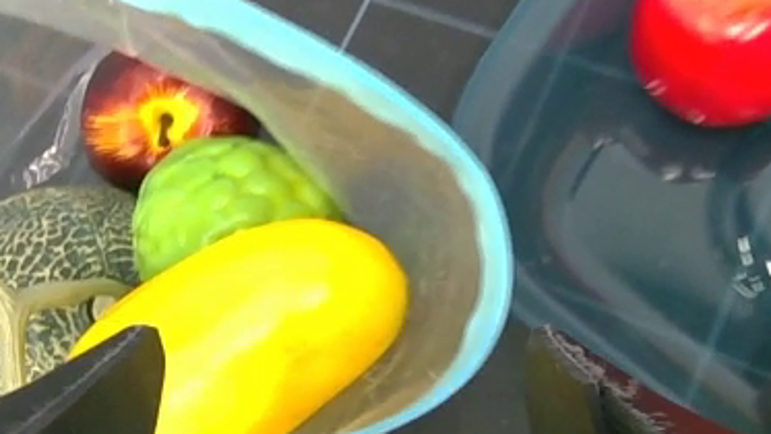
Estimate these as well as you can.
To fix the centring error on the red apple at pixel (x=137, y=110), should the camera be rotated right or left?
left

Is the red fruit at pixel (x=734, y=25)'s pixel column index in the image higher than the red apple at pixel (x=137, y=110)'s?
yes

To move the red fruit at pixel (x=734, y=25) toward the middle of the image, do I slide it right or left?
left

